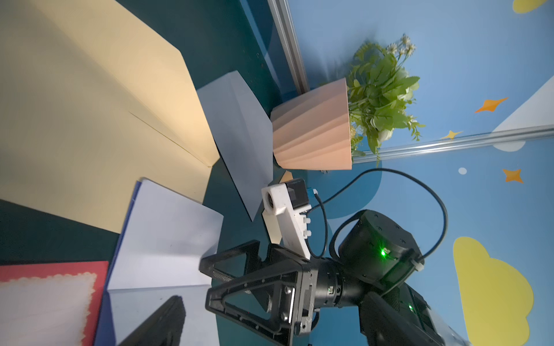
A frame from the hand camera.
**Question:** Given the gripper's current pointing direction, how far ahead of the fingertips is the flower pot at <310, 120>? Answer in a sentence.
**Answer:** Looking down the gripper's axis, the fingertips are behind the flower pot at <310, 120> by 347 millimetres.

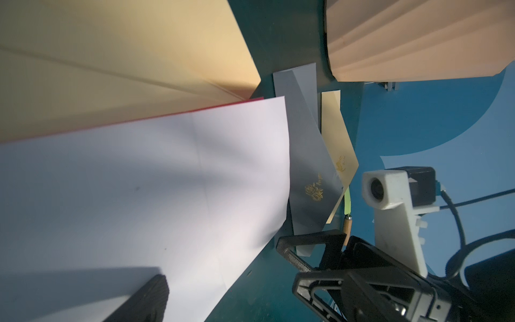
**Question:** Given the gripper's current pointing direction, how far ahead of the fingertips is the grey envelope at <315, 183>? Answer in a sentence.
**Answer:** Looking down the gripper's axis, the fingertips are behind the grey envelope at <315, 183> by 103 millimetres.

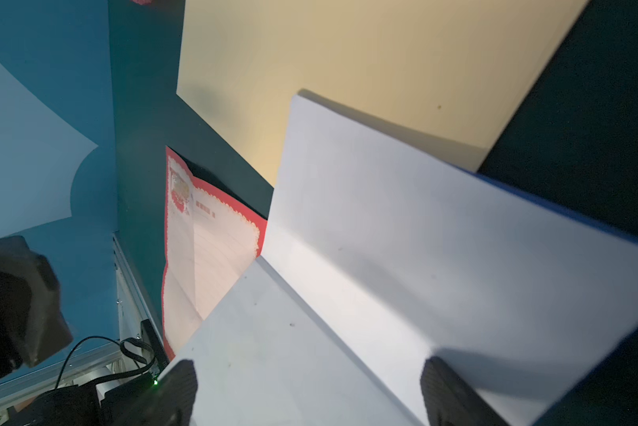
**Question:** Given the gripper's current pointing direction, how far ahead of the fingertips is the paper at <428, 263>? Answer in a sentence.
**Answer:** Looking down the gripper's axis, the fingertips are behind the paper at <428, 263> by 14 millimetres.

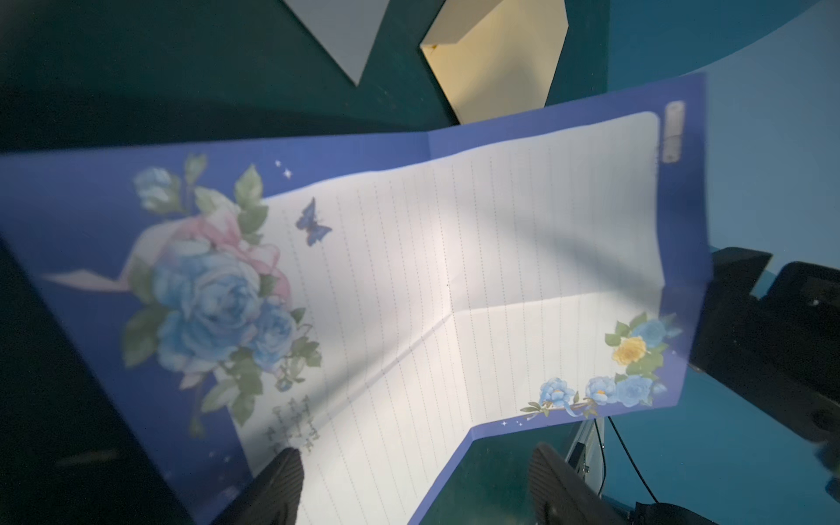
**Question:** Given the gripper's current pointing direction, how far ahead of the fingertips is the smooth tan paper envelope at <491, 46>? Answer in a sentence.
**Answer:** Looking down the gripper's axis, the fingertips are behind the smooth tan paper envelope at <491, 46> by 148 millimetres.

